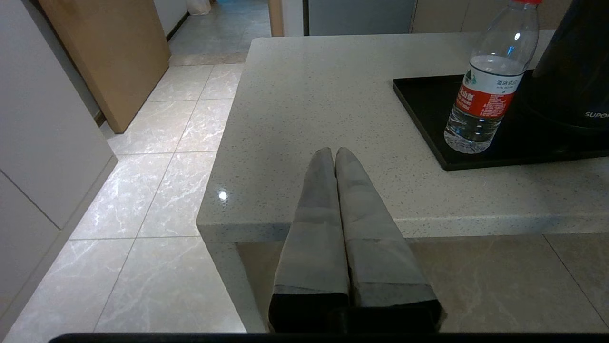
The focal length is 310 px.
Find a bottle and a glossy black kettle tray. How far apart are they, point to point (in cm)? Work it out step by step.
Bottle: at (504, 50), depth ≈ 35.7 cm
Glossy black kettle tray: at (527, 143), depth ≈ 47.0 cm
Difference in the image plane ≈ 14.5 cm
Depth difference = 47.0 - 35.7 = 11.3 cm
Total distance = sqrt(difference in the image plane^2 + depth difference^2) = sqrt(14.5^2 + 11.3^2) = 18.4 cm
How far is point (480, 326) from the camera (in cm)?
106.0
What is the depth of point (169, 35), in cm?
362.6
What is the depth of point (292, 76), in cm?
66.9
